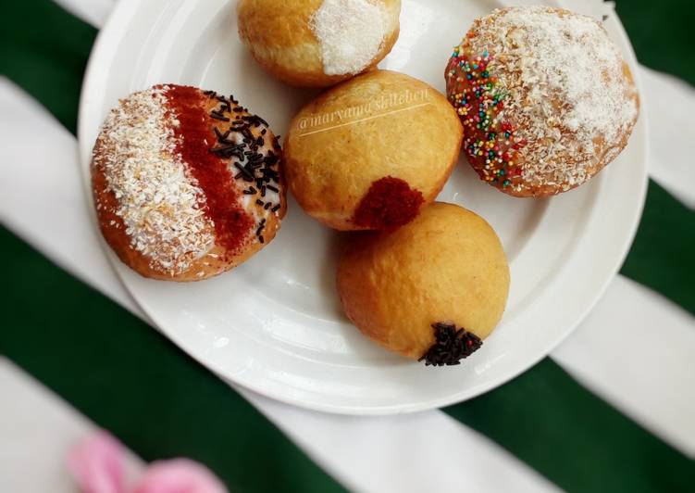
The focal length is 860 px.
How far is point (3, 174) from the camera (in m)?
0.38
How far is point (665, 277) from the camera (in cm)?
41.3
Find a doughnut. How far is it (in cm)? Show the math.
Position in the image: (185, 183)
Opposite edges: (111, 110), (255, 251)
Span in the image = √((255 − 111)² + (251 − 110)²) = 202 px
Actual span ≈ 8.0 cm
Distance from the camera = focal length × actual span ÷ span in the image = 860 × 8.0 ÷ 202 = 34.1 cm
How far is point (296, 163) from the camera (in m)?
0.35
